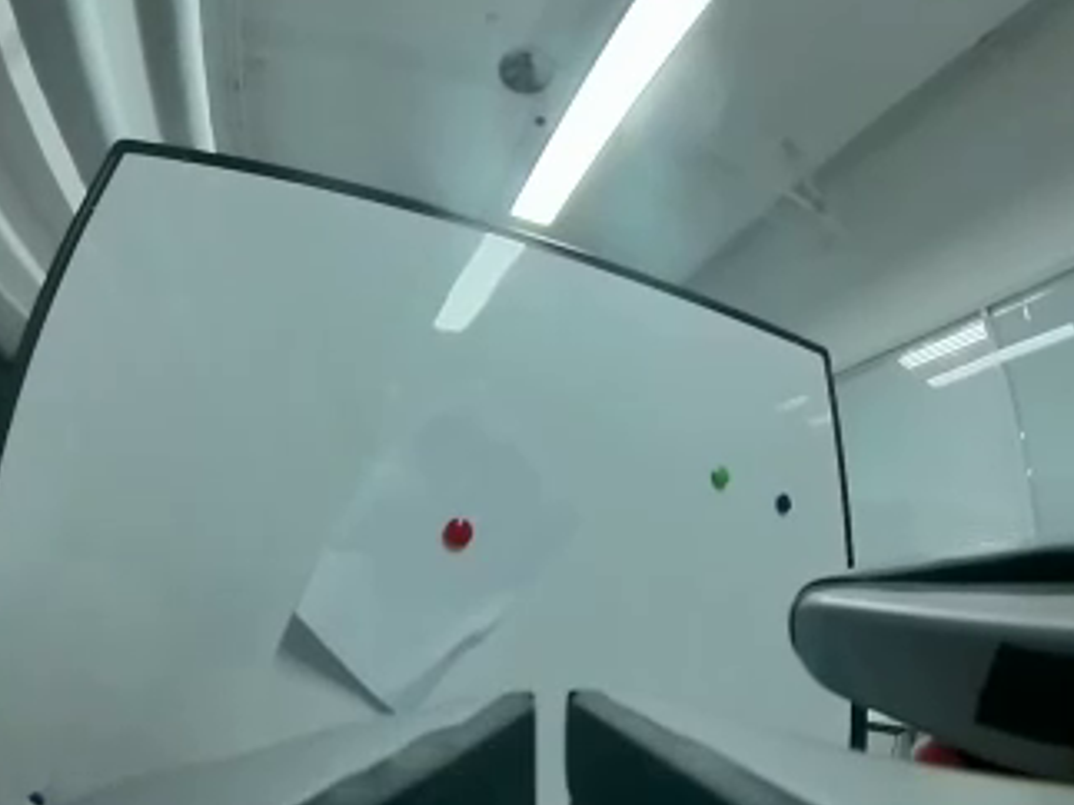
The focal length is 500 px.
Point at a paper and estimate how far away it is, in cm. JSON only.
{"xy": [397, 607], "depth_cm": 47.1}
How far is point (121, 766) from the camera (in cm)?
32.3
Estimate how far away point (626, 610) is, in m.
0.576
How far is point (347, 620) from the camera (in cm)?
44.8
